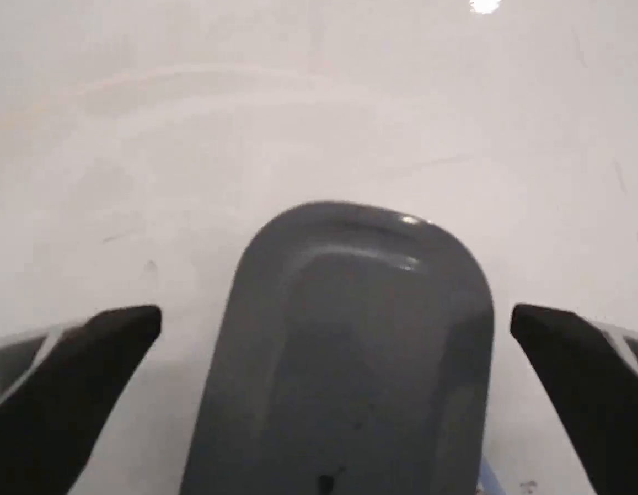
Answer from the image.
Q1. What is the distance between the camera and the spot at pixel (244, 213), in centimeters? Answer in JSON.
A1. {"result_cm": 14}

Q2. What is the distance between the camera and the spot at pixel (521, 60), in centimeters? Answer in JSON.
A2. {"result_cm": 16}

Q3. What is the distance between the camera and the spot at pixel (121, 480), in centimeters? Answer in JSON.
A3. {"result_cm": 13}

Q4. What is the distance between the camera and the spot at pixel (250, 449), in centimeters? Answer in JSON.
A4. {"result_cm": 10}

